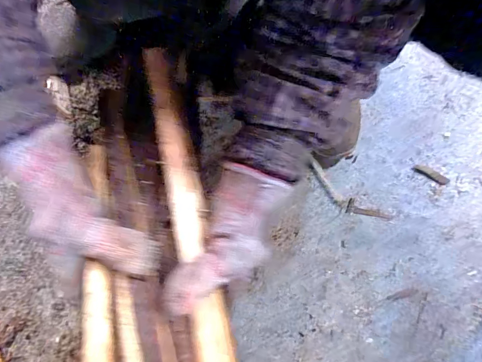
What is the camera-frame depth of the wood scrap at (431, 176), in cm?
45.4
